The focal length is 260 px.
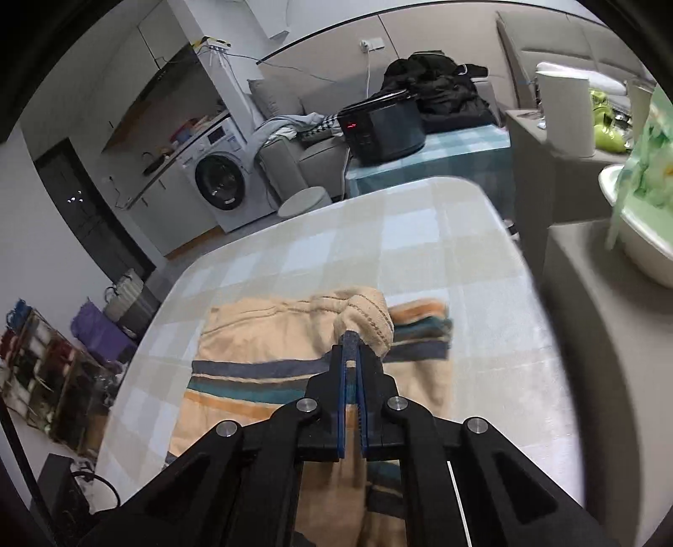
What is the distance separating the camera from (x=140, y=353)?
405 millimetres

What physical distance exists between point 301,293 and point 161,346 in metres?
0.316

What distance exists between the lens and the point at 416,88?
2.874 ft

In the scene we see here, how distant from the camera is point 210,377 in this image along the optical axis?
0.708 ft

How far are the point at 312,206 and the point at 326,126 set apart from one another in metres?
0.642

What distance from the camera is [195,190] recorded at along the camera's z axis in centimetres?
195.5

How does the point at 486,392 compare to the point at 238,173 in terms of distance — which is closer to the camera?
the point at 486,392

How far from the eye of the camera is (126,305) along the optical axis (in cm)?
128.3

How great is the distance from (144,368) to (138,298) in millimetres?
1457

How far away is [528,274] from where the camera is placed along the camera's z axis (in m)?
0.212

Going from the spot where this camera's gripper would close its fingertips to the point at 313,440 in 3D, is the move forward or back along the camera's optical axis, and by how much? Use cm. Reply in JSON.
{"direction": "back", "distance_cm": 6.4}

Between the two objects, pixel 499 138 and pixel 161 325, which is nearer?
pixel 161 325

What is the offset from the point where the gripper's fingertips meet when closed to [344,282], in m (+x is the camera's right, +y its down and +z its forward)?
(-0.005, -0.044, 0.178)

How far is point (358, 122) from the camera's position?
727 millimetres

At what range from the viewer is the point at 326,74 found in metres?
1.580

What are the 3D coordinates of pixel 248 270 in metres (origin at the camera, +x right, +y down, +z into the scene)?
(-0.173, -0.032, 0.430)

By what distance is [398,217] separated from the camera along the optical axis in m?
0.361

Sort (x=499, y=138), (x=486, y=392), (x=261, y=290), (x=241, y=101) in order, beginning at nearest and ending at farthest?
(x=486, y=392)
(x=261, y=290)
(x=499, y=138)
(x=241, y=101)

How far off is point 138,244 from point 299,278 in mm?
3248

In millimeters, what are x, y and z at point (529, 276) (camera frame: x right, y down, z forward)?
(182, -13, 211)

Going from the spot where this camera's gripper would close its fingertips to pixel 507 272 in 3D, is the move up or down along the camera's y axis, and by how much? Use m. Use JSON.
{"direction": "up", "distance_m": 0.054}

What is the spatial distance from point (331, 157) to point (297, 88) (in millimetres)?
1006

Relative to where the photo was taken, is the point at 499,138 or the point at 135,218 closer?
the point at 499,138

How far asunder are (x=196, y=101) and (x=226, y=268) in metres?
2.514

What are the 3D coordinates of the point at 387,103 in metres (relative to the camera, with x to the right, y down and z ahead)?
(0.131, -0.606, 0.677)

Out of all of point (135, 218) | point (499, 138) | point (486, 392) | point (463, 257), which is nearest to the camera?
point (486, 392)

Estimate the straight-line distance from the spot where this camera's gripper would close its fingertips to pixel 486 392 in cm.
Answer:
11.9
